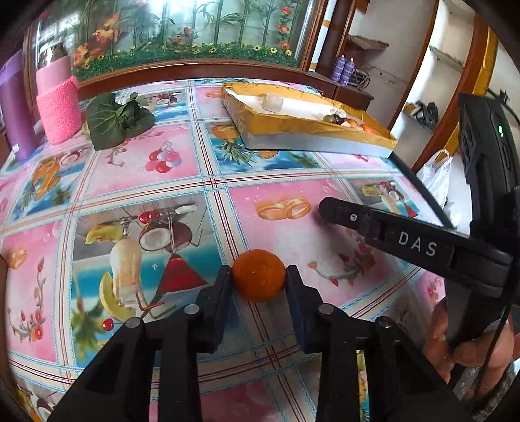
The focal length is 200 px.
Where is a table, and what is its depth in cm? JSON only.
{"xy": [201, 182], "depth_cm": 17.8}
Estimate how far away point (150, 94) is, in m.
0.295
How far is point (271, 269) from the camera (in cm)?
11.1
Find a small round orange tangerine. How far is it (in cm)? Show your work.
Position in the image: (259, 275)
Edge pixels: (232, 275), (285, 275)
Size in the image = 285 − 232 = 53 px
Actual size ≈ 3.1 cm
Distance from the camera = focal length × actual size ÷ size in the image = 200 × 3.1 ÷ 53 = 11.7 cm
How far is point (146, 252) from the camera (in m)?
0.125
